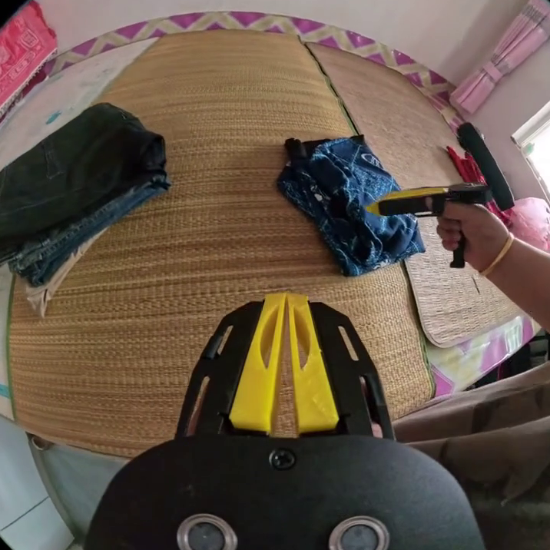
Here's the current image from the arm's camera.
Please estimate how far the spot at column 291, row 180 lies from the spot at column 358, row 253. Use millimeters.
205 millimeters
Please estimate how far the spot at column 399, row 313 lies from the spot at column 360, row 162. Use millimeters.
377 millimeters
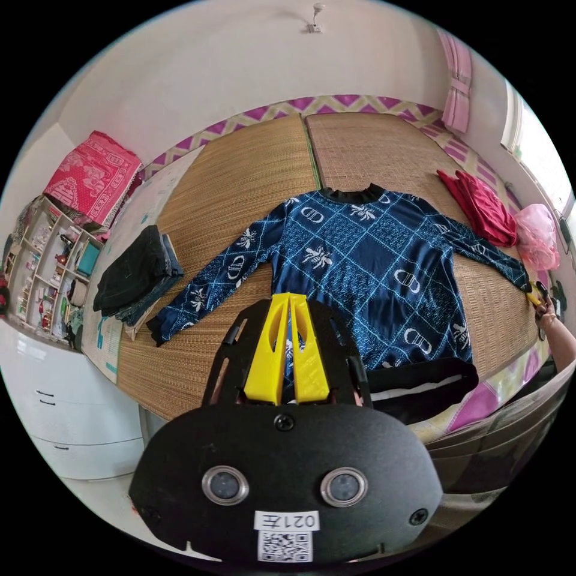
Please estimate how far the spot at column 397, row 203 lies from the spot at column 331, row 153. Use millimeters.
439 millimeters
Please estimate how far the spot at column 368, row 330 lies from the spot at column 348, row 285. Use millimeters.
114 millimeters
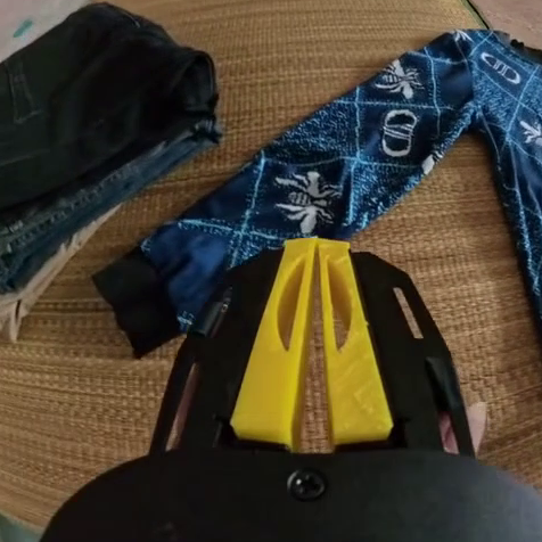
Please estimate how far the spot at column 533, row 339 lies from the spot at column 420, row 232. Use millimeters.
179 millimeters
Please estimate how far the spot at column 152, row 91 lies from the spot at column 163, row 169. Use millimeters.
114 millimeters
